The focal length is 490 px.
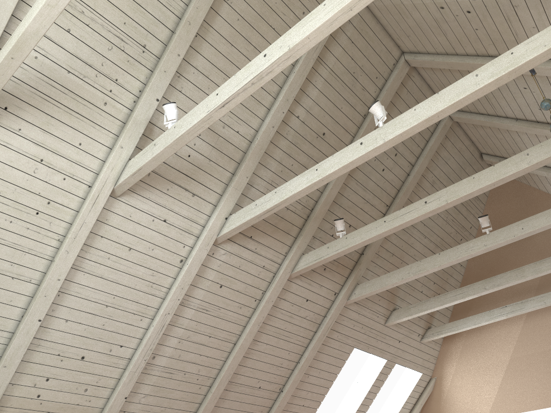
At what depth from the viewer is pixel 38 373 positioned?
223 cm

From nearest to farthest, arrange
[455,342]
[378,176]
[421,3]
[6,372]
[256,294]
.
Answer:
[6,372] → [421,3] → [256,294] → [378,176] → [455,342]

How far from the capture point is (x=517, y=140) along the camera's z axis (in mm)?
3217

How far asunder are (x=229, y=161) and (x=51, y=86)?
0.87 meters

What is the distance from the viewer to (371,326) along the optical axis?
11.9ft

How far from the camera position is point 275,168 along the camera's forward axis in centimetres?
268

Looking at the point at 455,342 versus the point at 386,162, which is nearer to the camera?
the point at 386,162

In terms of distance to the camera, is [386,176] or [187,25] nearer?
[187,25]

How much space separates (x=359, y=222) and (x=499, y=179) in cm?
105

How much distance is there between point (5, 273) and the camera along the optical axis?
6.67ft

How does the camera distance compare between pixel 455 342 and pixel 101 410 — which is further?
pixel 455 342

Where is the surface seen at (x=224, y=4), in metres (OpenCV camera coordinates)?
(-0.22, -0.87, 2.26)

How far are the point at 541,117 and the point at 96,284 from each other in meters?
2.52

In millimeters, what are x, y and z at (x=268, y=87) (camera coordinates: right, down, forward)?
(-36, -578, 2508)

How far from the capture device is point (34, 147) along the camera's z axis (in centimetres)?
198

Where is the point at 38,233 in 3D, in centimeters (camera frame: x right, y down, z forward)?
(-99, 11, 207)

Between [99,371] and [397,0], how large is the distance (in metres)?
2.35

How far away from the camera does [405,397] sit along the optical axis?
4309 millimetres

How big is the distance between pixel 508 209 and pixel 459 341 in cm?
123

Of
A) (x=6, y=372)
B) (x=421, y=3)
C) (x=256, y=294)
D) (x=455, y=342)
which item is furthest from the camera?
(x=455, y=342)

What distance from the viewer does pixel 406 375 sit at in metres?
4.40

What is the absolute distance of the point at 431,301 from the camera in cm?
354

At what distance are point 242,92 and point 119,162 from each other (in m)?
0.69
